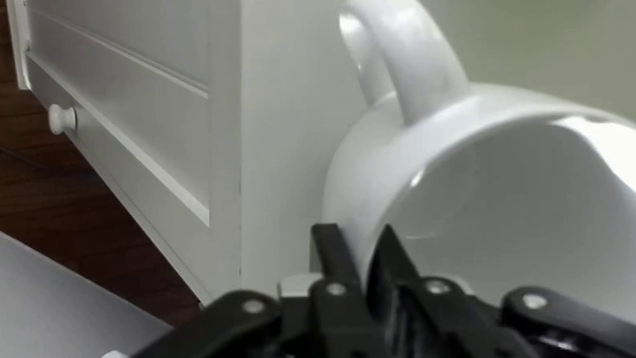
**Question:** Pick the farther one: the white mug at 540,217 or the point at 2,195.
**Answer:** the point at 2,195

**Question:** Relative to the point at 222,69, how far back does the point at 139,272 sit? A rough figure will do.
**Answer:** 38 in

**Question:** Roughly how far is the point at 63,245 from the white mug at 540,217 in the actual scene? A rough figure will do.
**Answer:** 41 in

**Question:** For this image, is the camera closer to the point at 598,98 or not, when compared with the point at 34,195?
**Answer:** yes

